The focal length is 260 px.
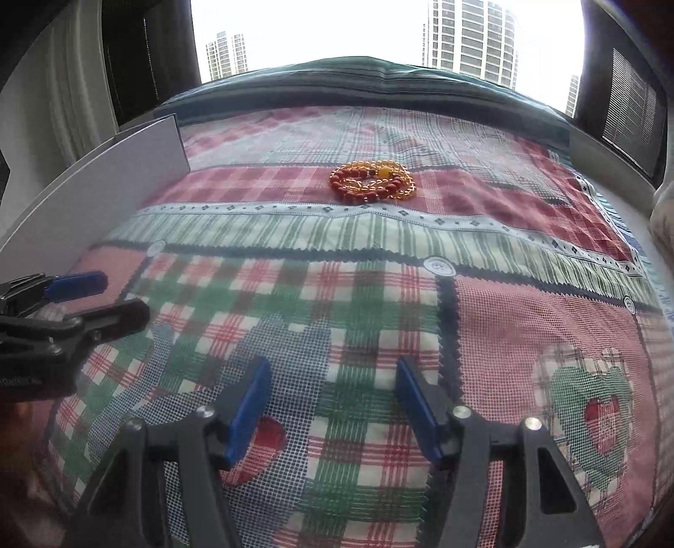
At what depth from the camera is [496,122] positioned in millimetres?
427

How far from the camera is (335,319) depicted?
0.145 m

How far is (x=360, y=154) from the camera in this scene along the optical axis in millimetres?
304

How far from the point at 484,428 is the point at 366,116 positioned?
543mm

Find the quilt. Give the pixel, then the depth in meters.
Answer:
(337, 295), 0.155 meters

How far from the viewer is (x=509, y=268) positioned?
16.4cm

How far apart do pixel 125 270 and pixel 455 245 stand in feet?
0.958

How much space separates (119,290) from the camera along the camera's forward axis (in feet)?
0.562

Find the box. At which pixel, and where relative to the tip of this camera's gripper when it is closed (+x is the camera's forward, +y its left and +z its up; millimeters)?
[127,169], offset (97, 266, 192)

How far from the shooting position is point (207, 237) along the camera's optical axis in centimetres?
20.7

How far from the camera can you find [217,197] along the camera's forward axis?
0.252 meters

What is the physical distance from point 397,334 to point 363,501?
87 mm

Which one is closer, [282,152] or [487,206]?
[487,206]

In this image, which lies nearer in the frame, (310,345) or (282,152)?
(310,345)

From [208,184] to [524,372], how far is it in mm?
359

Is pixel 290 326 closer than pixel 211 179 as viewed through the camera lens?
Yes

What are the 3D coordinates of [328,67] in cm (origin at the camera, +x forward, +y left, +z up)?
(43.9, 1.1, 52.1)

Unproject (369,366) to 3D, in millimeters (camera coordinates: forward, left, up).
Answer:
(125, -18, -39)

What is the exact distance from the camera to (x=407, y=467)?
0.092 m
